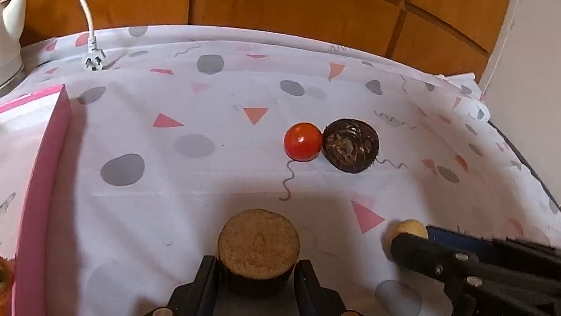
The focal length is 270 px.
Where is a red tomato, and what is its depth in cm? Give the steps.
Pixel: (303, 141)
Edge pixels: (303, 122), (303, 162)
Size in pixels = 162 - 122 = 40 px
True size: about 3.0 cm
Distance from the camera = focal length * true size / size in pixels = 270 * 3.0 / 40 = 20.2 cm
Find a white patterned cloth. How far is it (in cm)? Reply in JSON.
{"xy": [180, 197], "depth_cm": 15.2}
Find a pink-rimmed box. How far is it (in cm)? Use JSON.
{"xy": [42, 197], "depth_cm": 11.3}
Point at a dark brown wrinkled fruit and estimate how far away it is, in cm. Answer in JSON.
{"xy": [351, 146], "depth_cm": 18.5}
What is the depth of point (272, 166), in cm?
18.8
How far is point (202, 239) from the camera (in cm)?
13.5
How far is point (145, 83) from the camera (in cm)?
23.4
